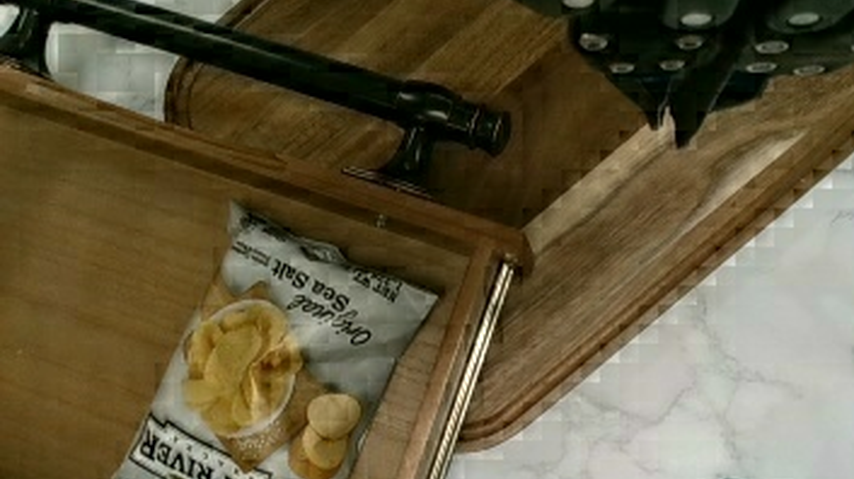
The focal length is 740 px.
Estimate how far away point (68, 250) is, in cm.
43.5
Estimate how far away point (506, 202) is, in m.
0.444
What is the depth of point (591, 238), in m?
0.438
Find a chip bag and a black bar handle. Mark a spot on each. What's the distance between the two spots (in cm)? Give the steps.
Chip bag: pixel (233, 472), depth ≈ 37.8 cm
Black bar handle: pixel (414, 102), depth ≈ 38.0 cm
Difference in the image plane ≈ 20.9 cm
Depth difference = 38.0 - 37.8 = 0.2 cm
Straight-line distance = √(difference in the image plane² + depth difference²) = √(20.9² + 0.2²) = 20.9 cm
